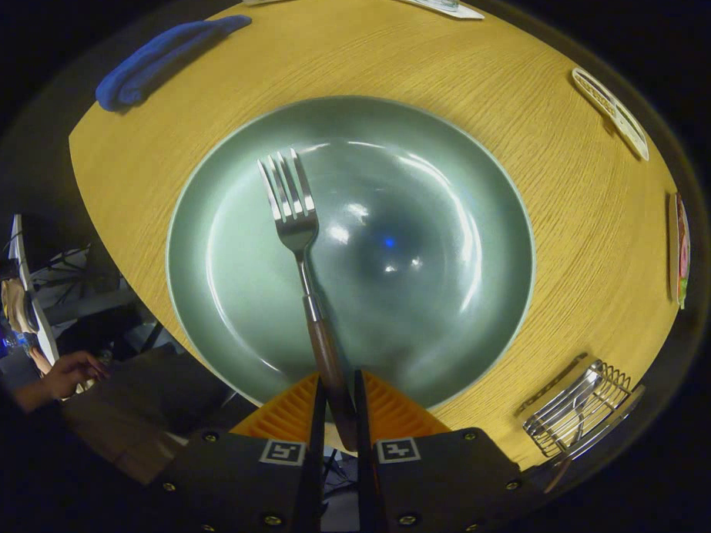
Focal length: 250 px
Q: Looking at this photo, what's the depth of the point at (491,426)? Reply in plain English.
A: The camera is 162 millimetres from the point at (491,426).
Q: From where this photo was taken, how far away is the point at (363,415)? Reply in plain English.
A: The depth is 92 millimetres.
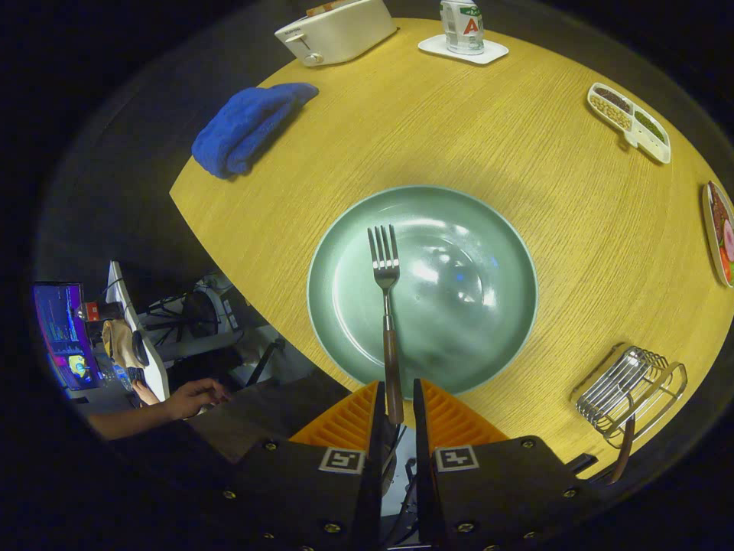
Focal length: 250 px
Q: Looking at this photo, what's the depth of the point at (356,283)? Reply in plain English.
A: The camera is 242 millimetres from the point at (356,283).
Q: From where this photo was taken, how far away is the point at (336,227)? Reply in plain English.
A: The depth is 226 millimetres.
